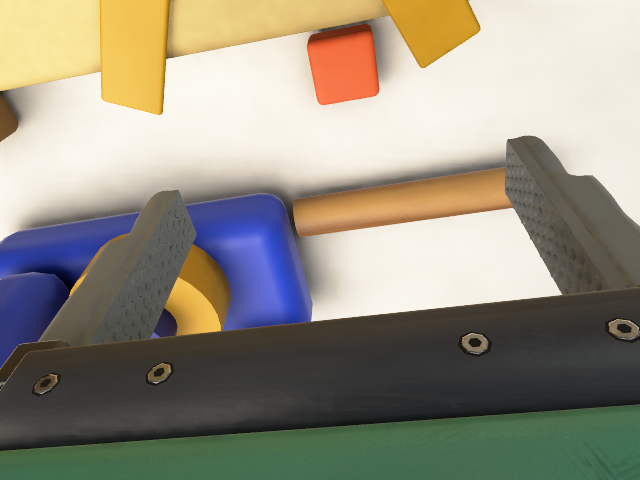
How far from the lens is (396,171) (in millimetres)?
350

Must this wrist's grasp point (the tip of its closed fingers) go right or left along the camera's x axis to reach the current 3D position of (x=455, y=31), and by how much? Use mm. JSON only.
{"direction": "right", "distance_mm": 37}

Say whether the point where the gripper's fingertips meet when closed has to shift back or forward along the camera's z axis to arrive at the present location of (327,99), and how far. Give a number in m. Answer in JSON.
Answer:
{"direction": "forward", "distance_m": 0.133}

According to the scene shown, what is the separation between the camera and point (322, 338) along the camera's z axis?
0.077 meters

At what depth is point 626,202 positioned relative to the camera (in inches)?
14.09

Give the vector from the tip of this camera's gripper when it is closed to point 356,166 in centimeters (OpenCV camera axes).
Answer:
(2.0, -3.7, 18.5)

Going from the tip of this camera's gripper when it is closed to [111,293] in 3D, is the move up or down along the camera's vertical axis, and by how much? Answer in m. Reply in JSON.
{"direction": "down", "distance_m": 0.031}

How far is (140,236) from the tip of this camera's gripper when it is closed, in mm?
67

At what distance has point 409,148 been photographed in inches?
13.35

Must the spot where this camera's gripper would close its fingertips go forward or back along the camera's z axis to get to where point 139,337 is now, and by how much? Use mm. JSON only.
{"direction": "back", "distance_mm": 35}

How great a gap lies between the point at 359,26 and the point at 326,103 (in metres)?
0.049

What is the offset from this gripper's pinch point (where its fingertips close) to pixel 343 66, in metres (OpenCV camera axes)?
(0.008, -0.088, 0.121)

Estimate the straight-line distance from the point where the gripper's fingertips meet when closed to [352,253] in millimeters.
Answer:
235

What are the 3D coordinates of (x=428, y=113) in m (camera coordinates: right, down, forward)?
(0.075, -0.087, 0.324)

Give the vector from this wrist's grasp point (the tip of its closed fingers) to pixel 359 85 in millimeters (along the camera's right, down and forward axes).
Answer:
(18, -78, 127)

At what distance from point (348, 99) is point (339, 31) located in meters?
0.040

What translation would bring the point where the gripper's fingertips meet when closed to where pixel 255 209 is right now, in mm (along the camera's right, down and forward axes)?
(-52, -4, 168)

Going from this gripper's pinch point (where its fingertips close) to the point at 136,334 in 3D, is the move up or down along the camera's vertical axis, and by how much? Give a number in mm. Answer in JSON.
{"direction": "down", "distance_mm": 43}

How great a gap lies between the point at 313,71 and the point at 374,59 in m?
0.037

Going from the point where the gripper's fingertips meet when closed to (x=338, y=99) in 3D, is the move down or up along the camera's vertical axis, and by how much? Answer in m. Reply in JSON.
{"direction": "up", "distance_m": 0.071}
